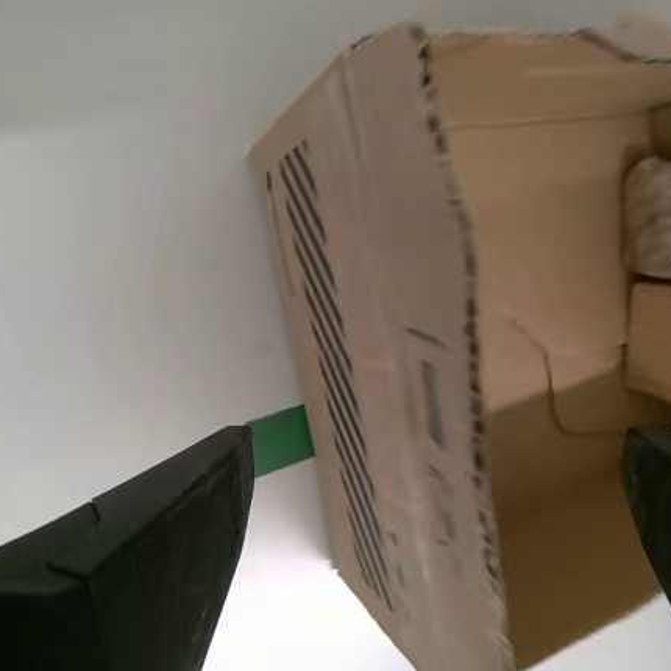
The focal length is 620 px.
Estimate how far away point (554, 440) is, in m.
0.332
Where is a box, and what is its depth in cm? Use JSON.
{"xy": [440, 178], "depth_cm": 9.7}
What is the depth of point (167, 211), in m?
0.249
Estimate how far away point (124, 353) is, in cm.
24.6
